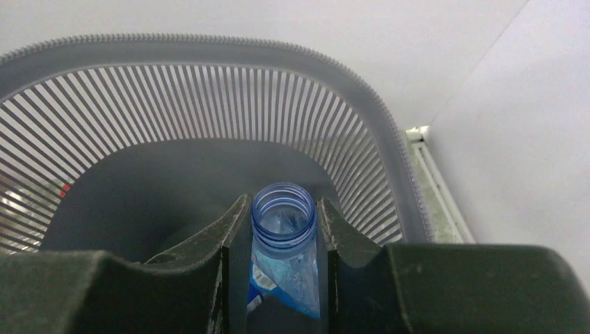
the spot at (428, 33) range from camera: 14.7 inches
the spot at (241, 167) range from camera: 12.2 inches
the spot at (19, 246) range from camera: 7.5 inches
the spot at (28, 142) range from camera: 7.4 inches
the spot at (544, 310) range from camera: 1.2 inches
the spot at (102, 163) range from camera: 9.7 inches
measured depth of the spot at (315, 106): 8.6 inches
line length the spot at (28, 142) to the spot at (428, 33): 16.2 inches
